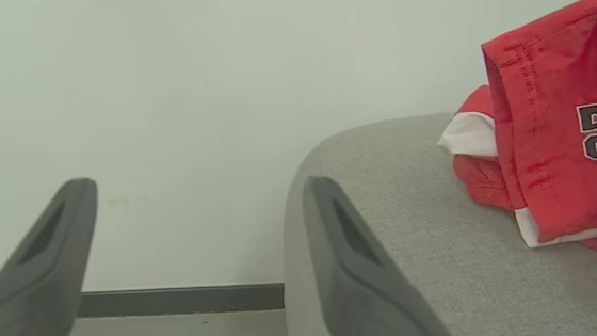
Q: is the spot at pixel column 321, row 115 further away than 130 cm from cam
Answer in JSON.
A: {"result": false}
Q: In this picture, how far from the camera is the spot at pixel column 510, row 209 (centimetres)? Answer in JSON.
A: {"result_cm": 39.4}
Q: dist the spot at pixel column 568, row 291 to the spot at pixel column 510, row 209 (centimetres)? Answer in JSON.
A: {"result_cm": 7.4}
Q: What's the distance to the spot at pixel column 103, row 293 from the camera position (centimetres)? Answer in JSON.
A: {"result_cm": 78.6}
